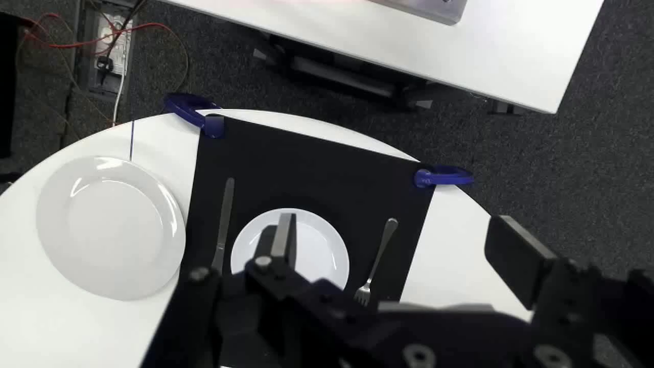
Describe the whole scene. A round white table is seen from above, with a black mat held down by two blue clamps. A knife, a white plate and a fork are laid on the mat, and a larger white plate sits to the left. Dark gripper parts cover the bottom of the view, and another white table stands on the dark carpet beyond.
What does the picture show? It shows a robot gripper's view of a place setting on a black mat on a white table.
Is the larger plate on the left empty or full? It is empty.
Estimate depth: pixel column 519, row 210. Approximately 52 inches.
